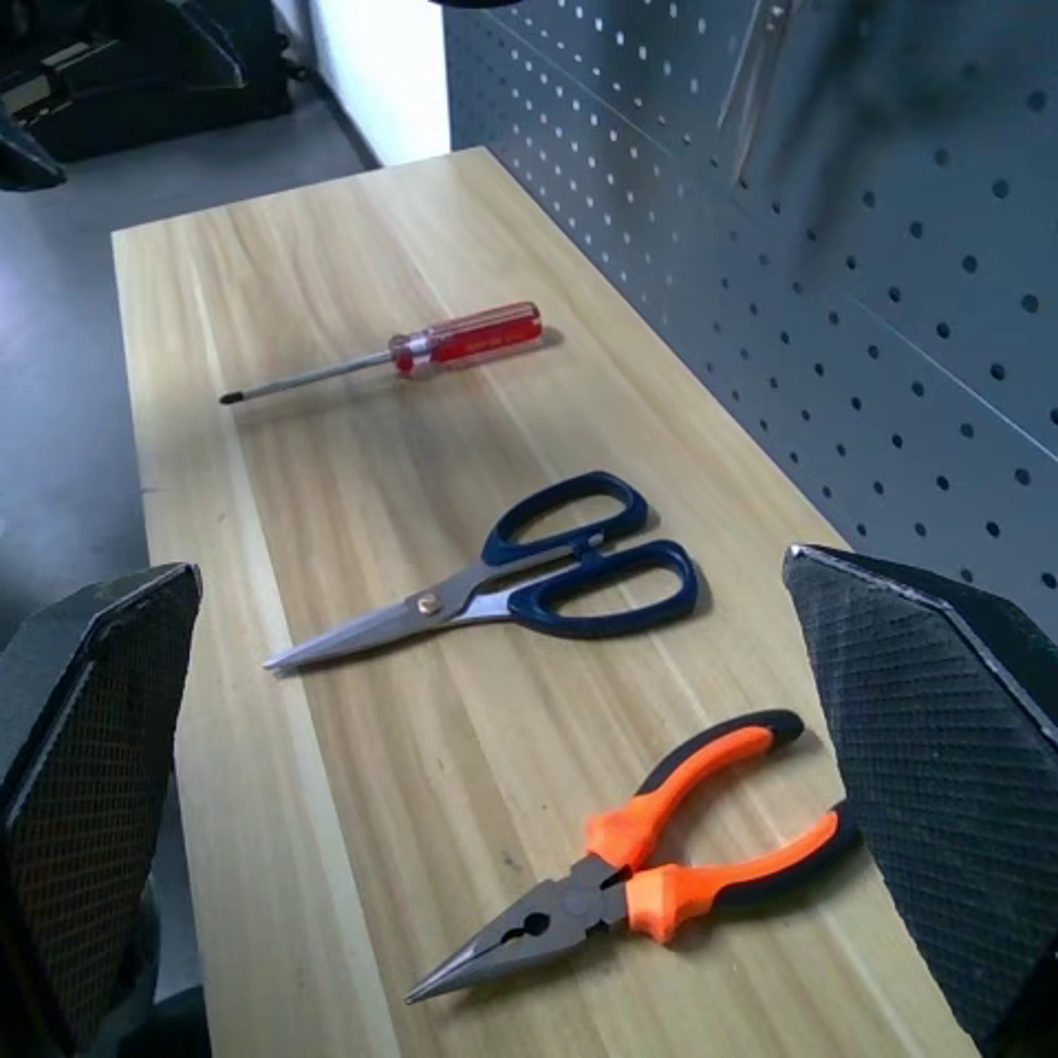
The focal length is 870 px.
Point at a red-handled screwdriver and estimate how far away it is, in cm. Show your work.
Location: (512, 325)
Edge pixels: (221, 401), (541, 318)
Apparent span = √((541 − 221)² + (401 − 318)²) = 331 px
Real span ≈ 18.5 cm
Distance = focal length × real span ÷ apparent span = 870 × 18.5 ÷ 331 = 48.6 cm
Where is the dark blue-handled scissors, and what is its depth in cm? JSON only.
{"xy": [455, 600], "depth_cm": 36.2}
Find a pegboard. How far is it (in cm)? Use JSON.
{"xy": [900, 303], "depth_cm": 29.9}
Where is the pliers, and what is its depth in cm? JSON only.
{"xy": [607, 891], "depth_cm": 27.2}
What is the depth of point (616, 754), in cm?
31.4
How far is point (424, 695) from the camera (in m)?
0.340
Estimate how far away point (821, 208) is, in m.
0.322
